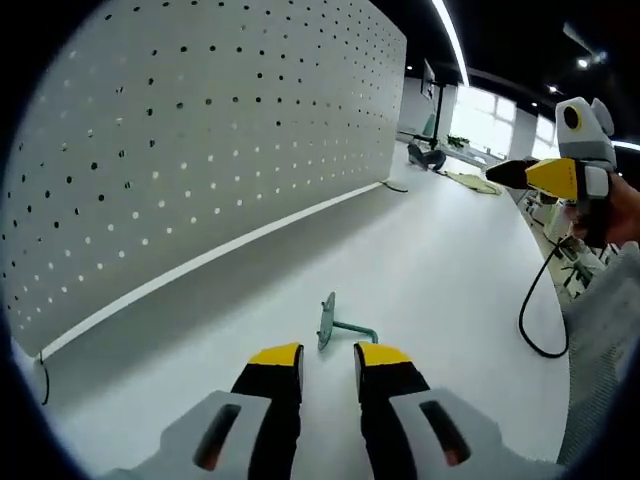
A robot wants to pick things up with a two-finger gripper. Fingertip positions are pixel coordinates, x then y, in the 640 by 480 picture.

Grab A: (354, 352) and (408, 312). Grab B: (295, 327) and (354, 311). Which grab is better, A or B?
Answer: B

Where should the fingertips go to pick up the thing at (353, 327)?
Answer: [[296, 337], [359, 312]]

